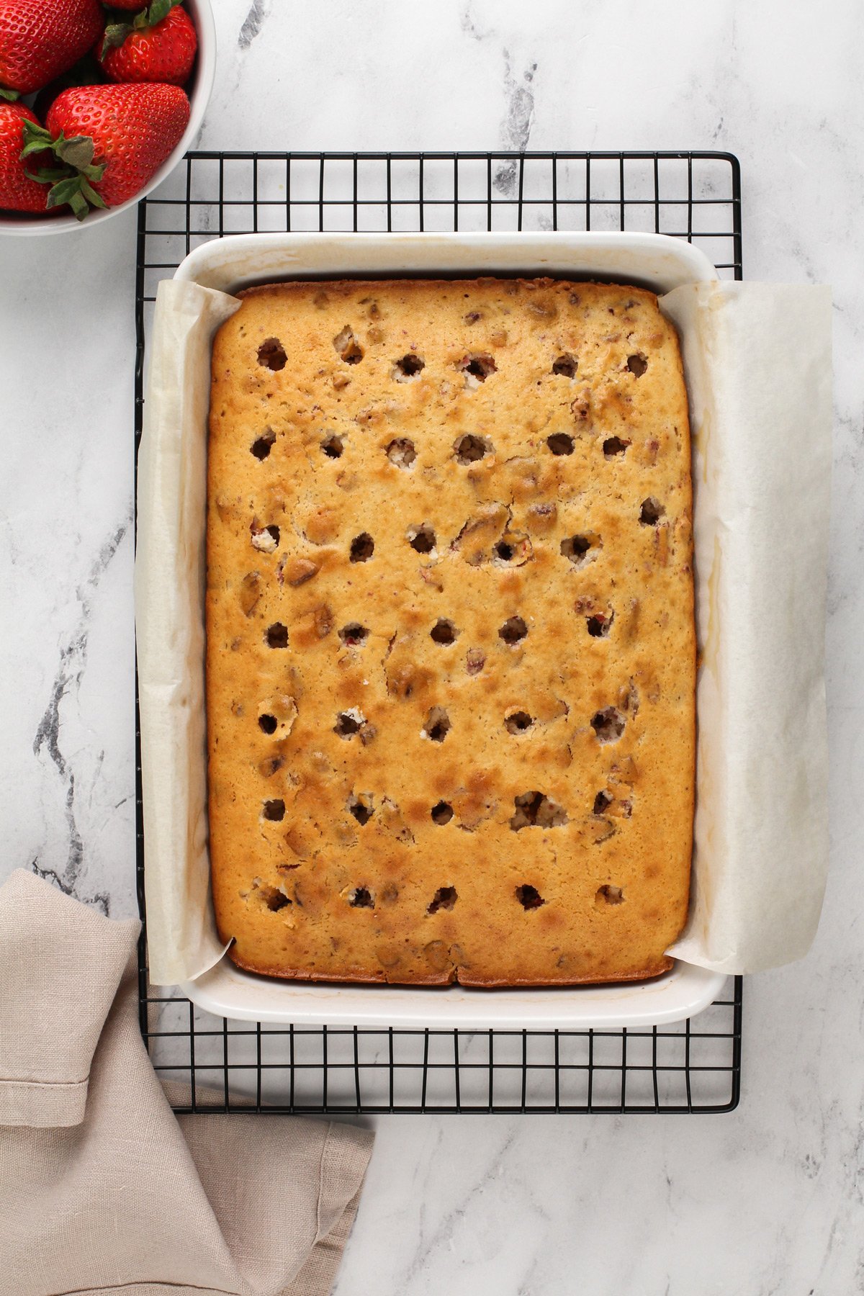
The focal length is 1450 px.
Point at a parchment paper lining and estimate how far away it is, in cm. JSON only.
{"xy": [736, 622], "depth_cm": 57.1}
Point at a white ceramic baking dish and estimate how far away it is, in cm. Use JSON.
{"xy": [453, 258], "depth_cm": 57.8}
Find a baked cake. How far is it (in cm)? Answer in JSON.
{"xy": [451, 631], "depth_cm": 58.6}
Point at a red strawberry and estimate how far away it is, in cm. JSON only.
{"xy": [108, 142], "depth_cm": 57.5}
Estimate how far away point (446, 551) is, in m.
0.582
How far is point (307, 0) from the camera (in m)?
0.651
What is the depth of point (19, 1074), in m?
0.624
